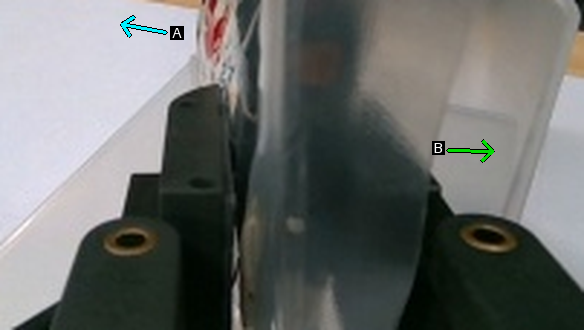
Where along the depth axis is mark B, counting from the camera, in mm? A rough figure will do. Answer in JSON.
{"answer_mm": 281}
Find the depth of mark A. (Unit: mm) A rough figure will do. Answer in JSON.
{"answer_mm": 404}
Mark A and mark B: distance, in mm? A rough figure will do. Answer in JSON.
{"answer_mm": 248}
